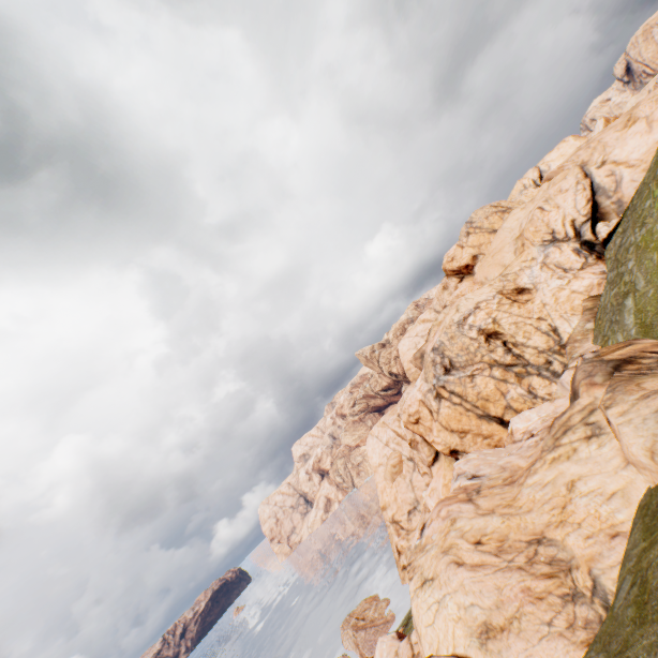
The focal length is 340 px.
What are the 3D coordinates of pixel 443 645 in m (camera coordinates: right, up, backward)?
(5.03, -13.74, -15.11)

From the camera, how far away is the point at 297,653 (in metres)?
66.3

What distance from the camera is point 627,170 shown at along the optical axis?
33010mm

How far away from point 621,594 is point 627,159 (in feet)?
125

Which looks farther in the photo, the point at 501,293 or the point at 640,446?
the point at 501,293

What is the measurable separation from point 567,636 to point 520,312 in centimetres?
3065

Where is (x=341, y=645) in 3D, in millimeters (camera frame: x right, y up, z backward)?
(2225, -49932, -54896)

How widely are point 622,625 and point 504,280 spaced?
35.5 metres

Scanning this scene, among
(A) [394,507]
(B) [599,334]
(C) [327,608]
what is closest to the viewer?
(B) [599,334]

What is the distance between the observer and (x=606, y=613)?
11.8 meters

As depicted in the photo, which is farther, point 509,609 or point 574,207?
point 574,207

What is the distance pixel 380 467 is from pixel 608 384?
5520 cm

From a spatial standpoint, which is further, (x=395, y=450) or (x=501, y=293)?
(x=395, y=450)

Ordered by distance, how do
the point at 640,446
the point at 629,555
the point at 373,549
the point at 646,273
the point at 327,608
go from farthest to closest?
the point at 373,549, the point at 327,608, the point at 646,273, the point at 640,446, the point at 629,555

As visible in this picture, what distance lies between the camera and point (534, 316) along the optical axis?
1437 inches

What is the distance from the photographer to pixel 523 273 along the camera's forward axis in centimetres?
3946

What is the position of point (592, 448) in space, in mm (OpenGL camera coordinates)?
(13396, -6038, -17456)

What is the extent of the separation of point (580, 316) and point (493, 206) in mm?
33812

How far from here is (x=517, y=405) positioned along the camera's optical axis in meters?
35.1

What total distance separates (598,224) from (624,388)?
27.4 metres

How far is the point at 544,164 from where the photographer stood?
64059 mm

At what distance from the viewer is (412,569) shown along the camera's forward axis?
1947 centimetres

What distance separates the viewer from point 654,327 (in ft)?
67.8
